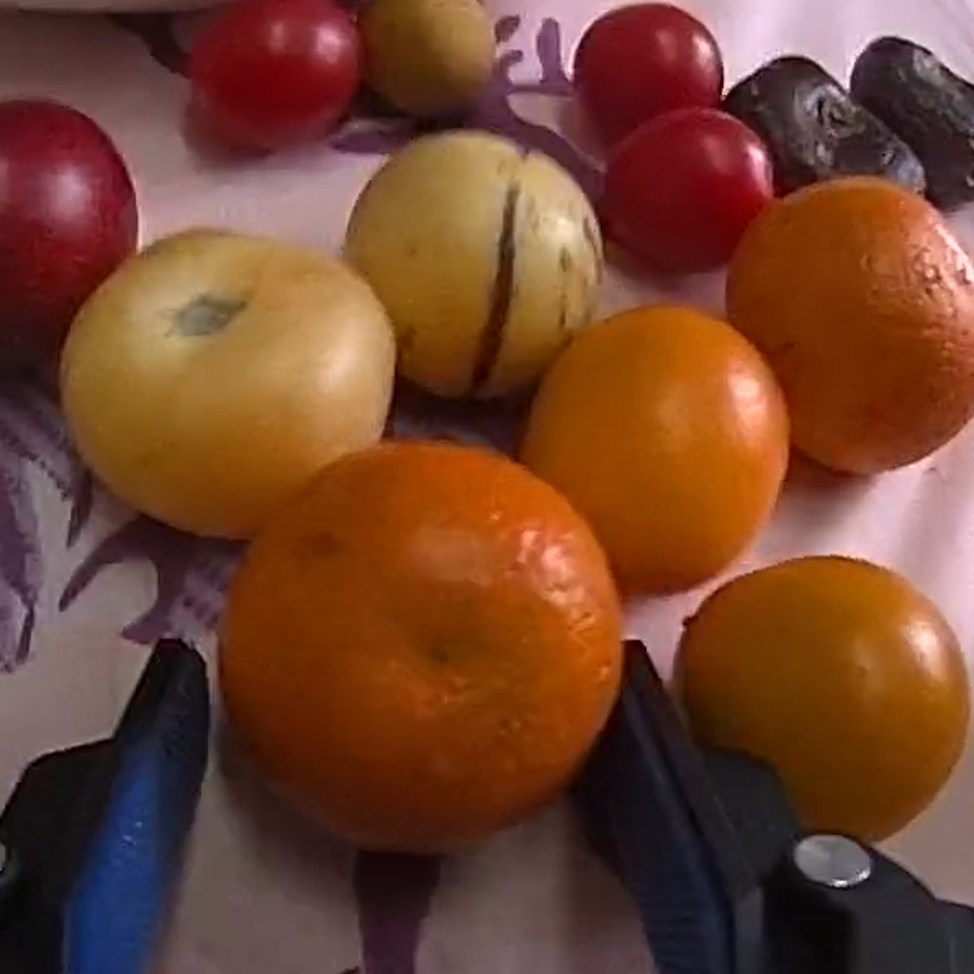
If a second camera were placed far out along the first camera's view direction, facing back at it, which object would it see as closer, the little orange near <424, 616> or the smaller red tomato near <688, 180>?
the smaller red tomato

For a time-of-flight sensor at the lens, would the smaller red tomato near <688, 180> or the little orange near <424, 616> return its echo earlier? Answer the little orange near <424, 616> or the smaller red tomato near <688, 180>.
the little orange

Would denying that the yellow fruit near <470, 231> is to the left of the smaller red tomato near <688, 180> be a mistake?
yes

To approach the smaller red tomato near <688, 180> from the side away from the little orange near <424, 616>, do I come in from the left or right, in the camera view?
right

